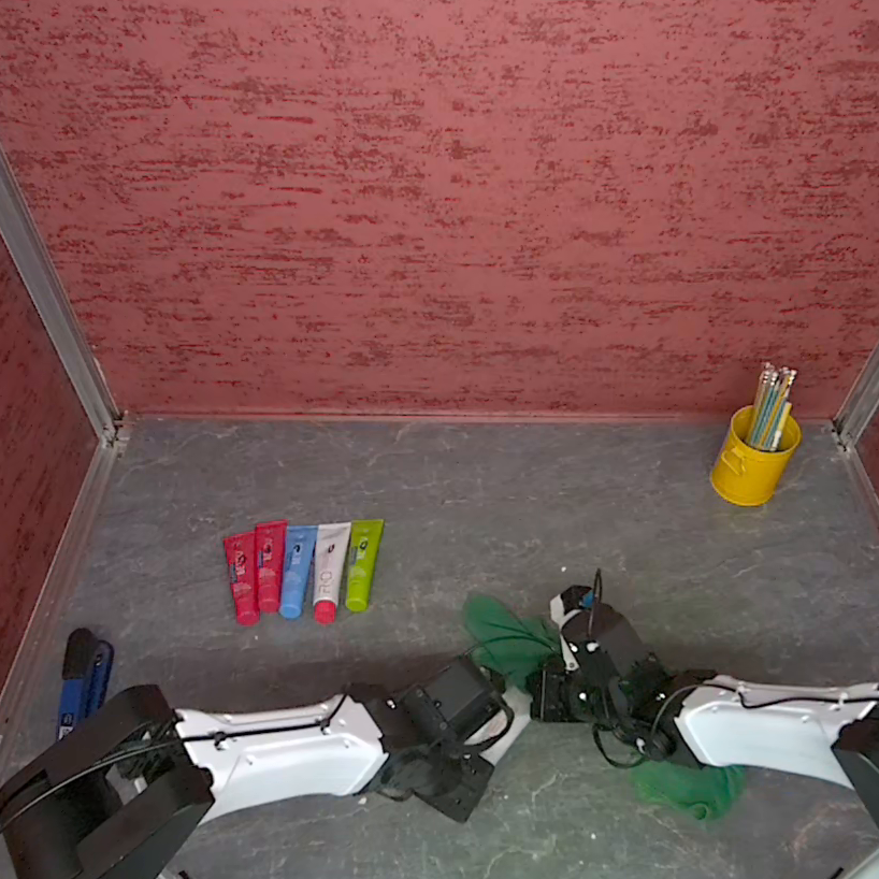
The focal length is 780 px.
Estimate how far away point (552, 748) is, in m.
0.901
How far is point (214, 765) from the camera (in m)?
0.475
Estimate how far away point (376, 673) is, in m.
0.970
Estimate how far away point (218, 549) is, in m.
1.079
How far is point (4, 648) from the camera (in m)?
0.999
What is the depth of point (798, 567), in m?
1.067
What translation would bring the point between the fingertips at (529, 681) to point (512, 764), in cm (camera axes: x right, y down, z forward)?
-2.4, 8.4, -4.5
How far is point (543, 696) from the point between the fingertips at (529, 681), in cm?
10.9
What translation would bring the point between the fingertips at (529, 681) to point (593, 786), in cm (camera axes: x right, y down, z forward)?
6.7, 10.4, -5.6
